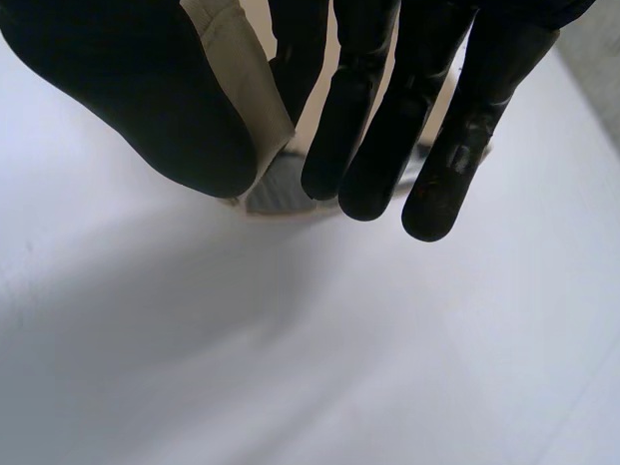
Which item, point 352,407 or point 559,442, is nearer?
point 352,407

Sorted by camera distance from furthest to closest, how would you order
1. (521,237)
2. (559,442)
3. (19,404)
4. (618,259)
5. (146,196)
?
1. (618,259)
2. (521,237)
3. (559,442)
4. (146,196)
5. (19,404)

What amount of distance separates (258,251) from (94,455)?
127 millimetres

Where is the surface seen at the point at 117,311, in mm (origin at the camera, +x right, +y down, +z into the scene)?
(-96, 39, 194)

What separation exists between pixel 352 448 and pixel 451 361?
0.103m

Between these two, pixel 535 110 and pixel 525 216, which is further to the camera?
pixel 535 110

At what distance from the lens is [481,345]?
11.98 inches

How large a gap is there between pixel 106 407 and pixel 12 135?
0.478 ft

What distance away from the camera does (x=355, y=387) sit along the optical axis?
0.238 meters

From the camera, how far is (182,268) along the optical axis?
21.5cm

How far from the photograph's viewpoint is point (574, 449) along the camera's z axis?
31.5 centimetres

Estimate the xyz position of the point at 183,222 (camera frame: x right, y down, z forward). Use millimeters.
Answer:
(-73, -6, 225)

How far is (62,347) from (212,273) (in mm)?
79

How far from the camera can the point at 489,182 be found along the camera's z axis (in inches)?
15.63

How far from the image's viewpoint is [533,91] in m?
0.542

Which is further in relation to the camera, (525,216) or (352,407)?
(525,216)

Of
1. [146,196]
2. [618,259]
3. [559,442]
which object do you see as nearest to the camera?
[146,196]

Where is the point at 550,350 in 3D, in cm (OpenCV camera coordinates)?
(21.2, 10.5, 34.7)

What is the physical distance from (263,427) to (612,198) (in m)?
0.587

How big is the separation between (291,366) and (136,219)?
0.391 ft

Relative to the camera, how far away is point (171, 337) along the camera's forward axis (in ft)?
0.658

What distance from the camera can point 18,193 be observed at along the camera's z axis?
0.192m

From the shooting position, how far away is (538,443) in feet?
0.973
